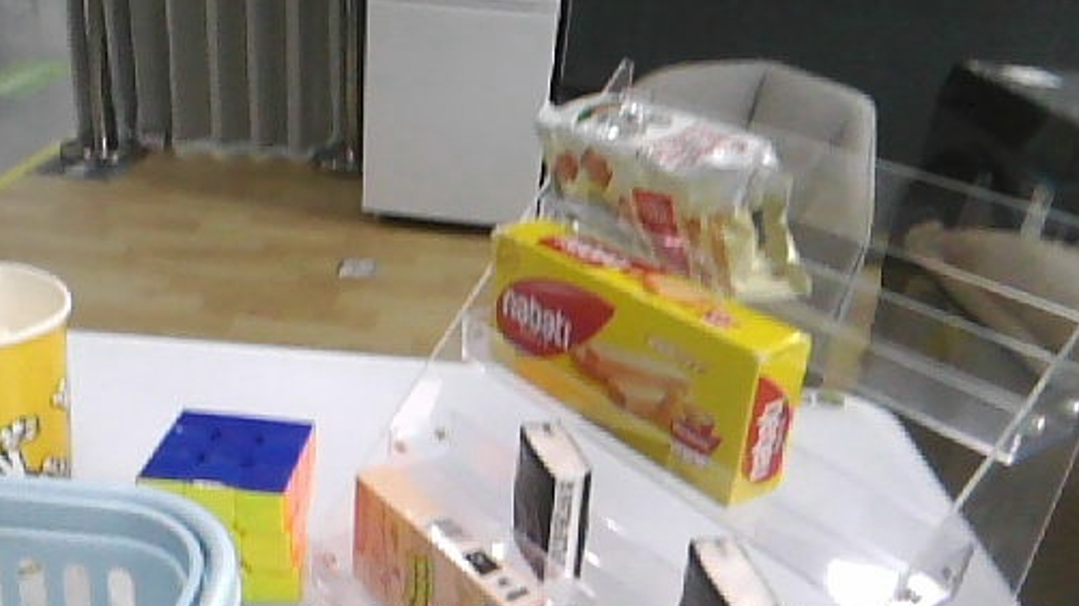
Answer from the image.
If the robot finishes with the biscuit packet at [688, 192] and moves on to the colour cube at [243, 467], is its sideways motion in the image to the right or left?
left
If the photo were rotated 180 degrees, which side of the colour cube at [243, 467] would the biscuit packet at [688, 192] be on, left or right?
left
